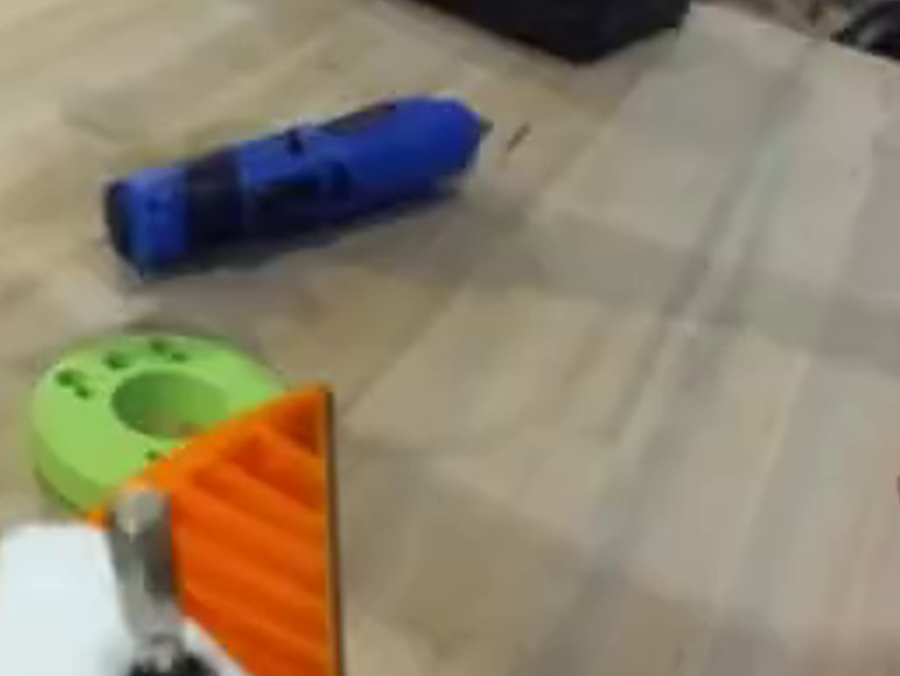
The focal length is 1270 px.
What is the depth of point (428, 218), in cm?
60.5
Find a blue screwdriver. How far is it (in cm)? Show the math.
Location: (313, 176)
Edge pixels: (285, 129), (313, 231)
Span in the image = sqrt((313 - 285)**2 + (231 - 129)**2) = 106 px
Physical span ~ 4.6 cm
Depth = focal length * physical span / span in the image = 1270 * 4.6 / 106 = 55.1 cm
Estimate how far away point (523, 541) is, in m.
0.427
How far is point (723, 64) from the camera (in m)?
0.846
